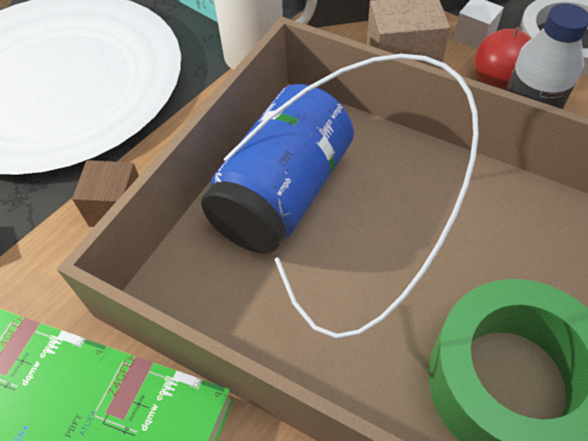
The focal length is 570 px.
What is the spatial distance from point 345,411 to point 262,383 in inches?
2.05

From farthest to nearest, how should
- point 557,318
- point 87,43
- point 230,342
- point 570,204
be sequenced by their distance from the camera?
1. point 87,43
2. point 570,204
3. point 230,342
4. point 557,318

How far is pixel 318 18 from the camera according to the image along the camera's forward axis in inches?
24.44

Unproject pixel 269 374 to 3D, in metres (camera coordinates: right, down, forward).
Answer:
(-0.014, 0.091, 0.336)

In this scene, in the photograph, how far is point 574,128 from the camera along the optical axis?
1.461 ft

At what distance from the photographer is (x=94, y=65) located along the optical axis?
60.2cm

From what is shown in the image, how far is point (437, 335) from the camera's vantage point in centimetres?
42.1

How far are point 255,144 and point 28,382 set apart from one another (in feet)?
0.754

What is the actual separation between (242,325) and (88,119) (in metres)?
0.271

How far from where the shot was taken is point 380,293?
1.451ft

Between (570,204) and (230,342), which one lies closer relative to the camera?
(230,342)

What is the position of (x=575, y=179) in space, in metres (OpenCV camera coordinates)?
(0.243, -0.035, 0.484)

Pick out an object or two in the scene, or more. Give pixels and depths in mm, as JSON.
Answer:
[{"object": "box", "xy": [409, 28], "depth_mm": 533}, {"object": "block", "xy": [101, 187], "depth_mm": 464}, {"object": "plate", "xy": [46, 84], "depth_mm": 588}]

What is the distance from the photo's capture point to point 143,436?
36.9 centimetres

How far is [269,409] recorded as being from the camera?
383 millimetres

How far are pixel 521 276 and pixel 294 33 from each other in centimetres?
29.1

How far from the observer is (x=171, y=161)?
1.450 ft
